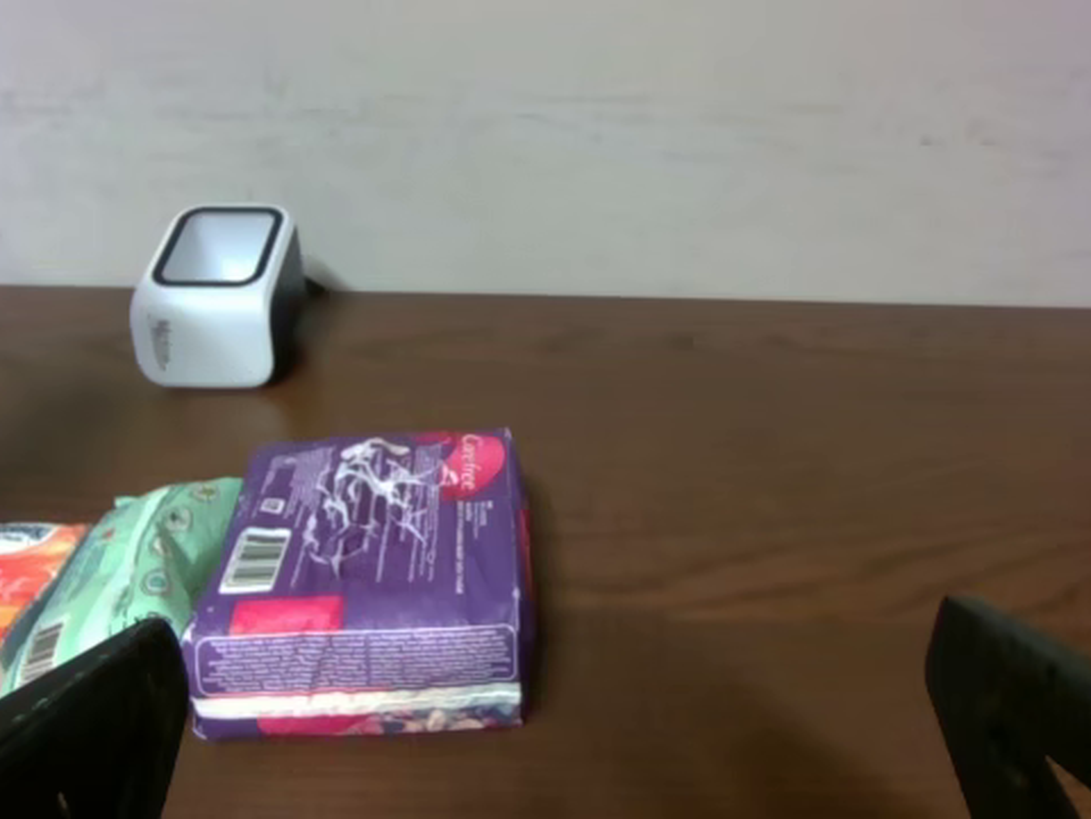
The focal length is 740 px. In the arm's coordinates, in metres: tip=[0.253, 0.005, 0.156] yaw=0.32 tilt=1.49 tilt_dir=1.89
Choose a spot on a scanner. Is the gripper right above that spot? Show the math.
Scanner: pixel (221, 269)
Going straight down, the gripper lands: below the image
Gap right in the image ≈ -0.208 m
Gap up in the image ≈ 0.387 m
Image right, in the arm's axes = (cos(yaw), sin(yaw)) = (cos(0.32), sin(0.32)) = (0.949, 0.315)
Image up, in the arm's axes = (-sin(yaw), cos(yaw)) = (-0.315, 0.949)
Move = gap right × image right + gap up × image up = -0.208 × (0.949, 0.315) + 0.387 × (-0.315, 0.949) = (-0.319, 0.302) m
Target = tip + move = (0.253, 0.005) + (-0.319, 0.302) = (-0.066, 0.307) m
Distance to move = √((-0.319)² + 0.302²) = 0.439 m
Lined up (within 0.02 m)? 0.439 ≥ 0.02, so no
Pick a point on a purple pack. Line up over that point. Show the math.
Purple pack: pixel (367, 578)
Going straight down, the gripper lands: below the image
Gap right in the image ≈ -0.061 m
Gap up in the image ≈ 0.129 m
Image right, in the arm's axes = (cos(yaw), sin(yaw)) = (cos(0.32), sin(0.32)) = (0.949, 0.315)
Image up, in the arm's axes = (-sin(yaw), cos(yaw)) = (-0.315, 0.949)
Move = gap right × image right + gap up × image up = -0.061 × (0.949, 0.315) + 0.129 × (-0.315, 0.949) = (-0.099, 0.103) m
Target = tip + move = (0.253, 0.005) + (-0.099, 0.103) = (0.154, 0.108) m
Distance to move = √((-0.099)² + 0.103²) = 0.143 m
Lined up already (within 0.02 m)? 0.143 ≥ 0.02, so no
